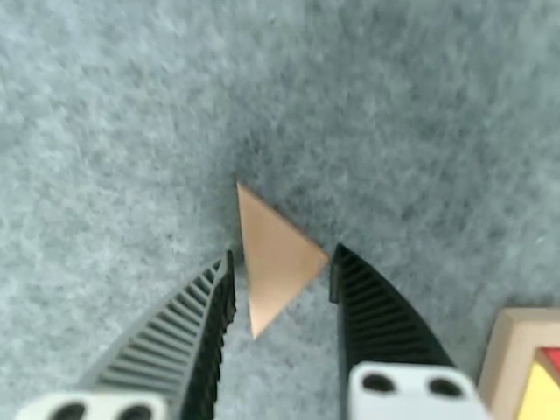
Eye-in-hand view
Input: Say whether point (463, 391) is located less than 5 cm from the camera that shot this. Reply YES or NO.
Output: NO.
Input: Point (45, 15) to point (30, 335), how far? Use cm. Roughly is fine. Number only.
Output: 10
Input: Estimate how far point (135, 340) lies from point (463, 391) in the physical scene. Use cm. Roughly is fine. Number only.
Output: 7
Input: At what distance from the camera does point (416, 339) appear? Use cm. Roughly is fine. Number only.
Output: 9
Input: distance camera point (30, 335)
Use cm. Roughly is fine. Number only.
Output: 13
Input: I want the depth gap: how far behind point (45, 96) is point (535, 393)? Use cm. Roughly is fine. Number only.
Output: 3
Input: Give me the direct distance from point (535, 393) to point (416, 339). Use cm. Roughly is fine. Number only.
Output: 8
